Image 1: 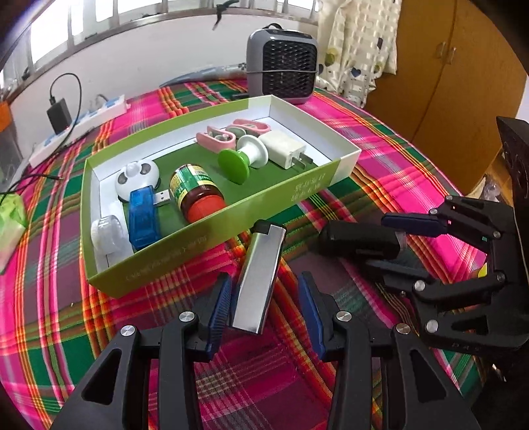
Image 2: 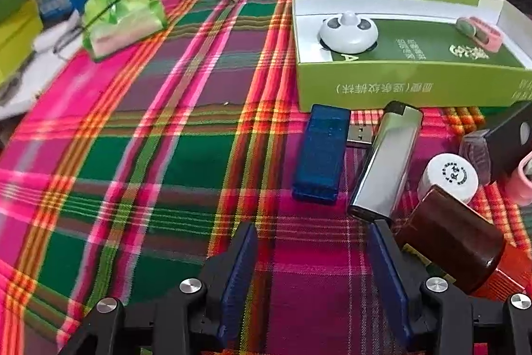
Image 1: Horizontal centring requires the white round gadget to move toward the right.
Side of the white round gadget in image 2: right.
